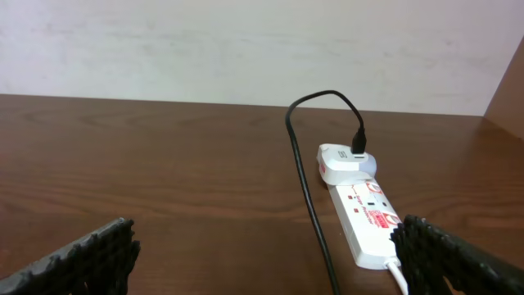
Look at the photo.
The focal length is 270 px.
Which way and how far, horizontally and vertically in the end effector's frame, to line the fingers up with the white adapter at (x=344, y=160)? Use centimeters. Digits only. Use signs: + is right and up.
[10.7, -8.6]
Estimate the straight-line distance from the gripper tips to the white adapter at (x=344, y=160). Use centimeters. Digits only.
26.9
